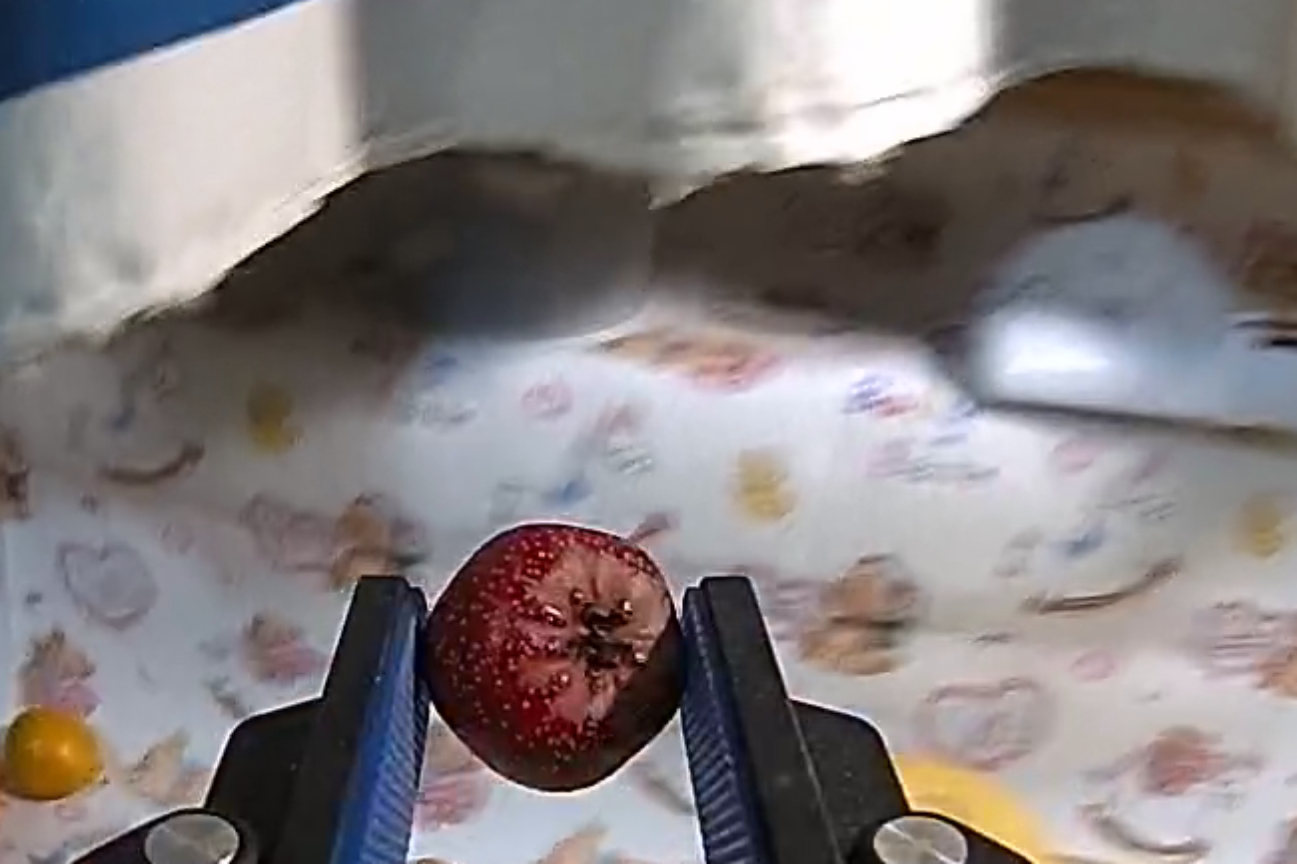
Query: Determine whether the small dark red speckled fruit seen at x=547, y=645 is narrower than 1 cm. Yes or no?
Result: No.
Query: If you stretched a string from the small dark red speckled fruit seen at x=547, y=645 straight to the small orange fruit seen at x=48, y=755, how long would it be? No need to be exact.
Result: 29 cm.
